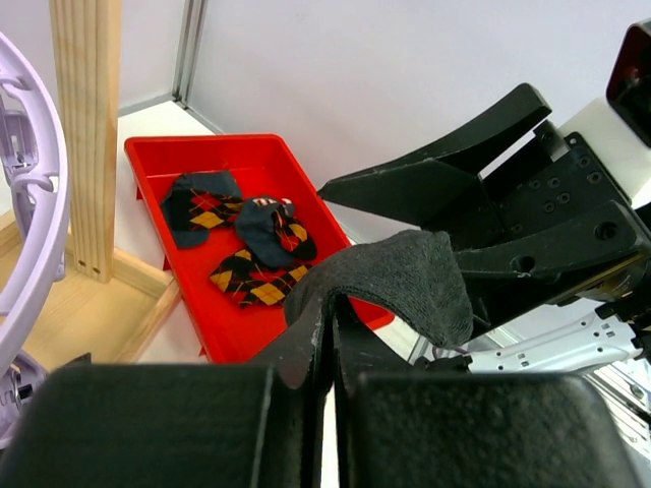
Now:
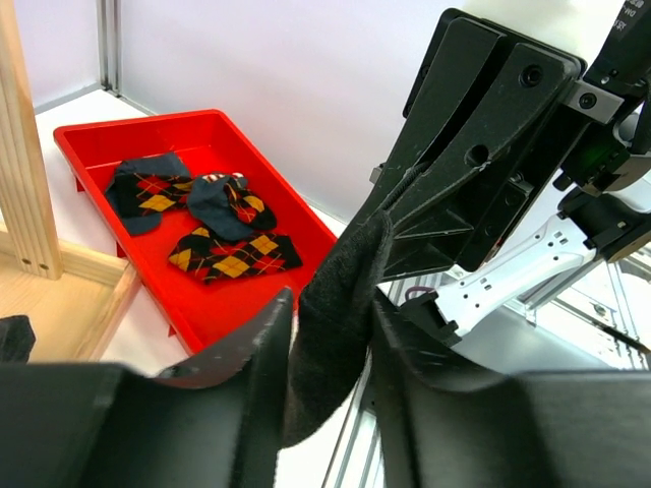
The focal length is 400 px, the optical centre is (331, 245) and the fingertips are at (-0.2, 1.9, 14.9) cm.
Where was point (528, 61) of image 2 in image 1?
[610, 217]
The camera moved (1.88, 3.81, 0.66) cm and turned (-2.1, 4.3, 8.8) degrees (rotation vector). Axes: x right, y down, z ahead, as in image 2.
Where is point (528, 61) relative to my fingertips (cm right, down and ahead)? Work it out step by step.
In image 1: (610, 217)
Lens distortion: small
With the camera's turn undone = (610, 217) rotated by (2.1, -4.3, -8.8) degrees = (561, 166)
Shift in y = 166 - 61 = 105 px
Pixels from centre = 166 - 245 = -79 px
Depth = (focal length * move down - pixels from centre * move ahead) / shift = (400 * 3.81 - (-79) * 0.66) / 105 = (1524 - (-52.14)) / 105 = 1576.14 / 105 = 15.0 cm
Right of the camera: about 7.5 cm
Down from the camera: about -7.0 cm
From the fingertips = (right, down, depth) - fingertips = (7.5, -7.0, 15.0) - (-0.2, 1.9, 14.9) = (7.7, -8.9, 0.1) cm
Is that point where the fingertips would close? no
